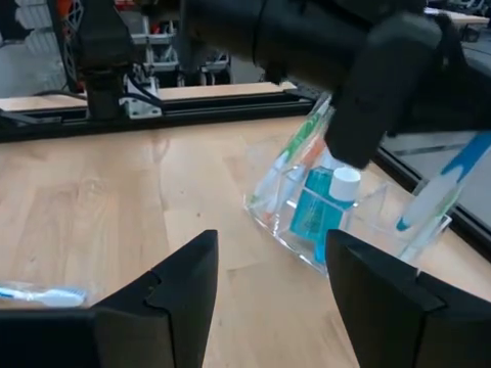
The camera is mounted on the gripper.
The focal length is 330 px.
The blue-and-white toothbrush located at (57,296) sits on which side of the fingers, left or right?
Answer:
left
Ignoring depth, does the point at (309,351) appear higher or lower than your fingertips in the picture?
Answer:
lower
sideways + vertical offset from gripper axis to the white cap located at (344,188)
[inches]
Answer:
right by 2.9 / down by 1.6
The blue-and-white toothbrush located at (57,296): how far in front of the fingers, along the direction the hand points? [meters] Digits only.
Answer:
0.122
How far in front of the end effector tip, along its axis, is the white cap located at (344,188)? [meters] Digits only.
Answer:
0.156
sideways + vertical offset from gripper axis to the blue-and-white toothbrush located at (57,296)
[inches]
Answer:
left by 6.3 / down by 4.9
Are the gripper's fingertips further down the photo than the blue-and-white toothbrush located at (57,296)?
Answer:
no
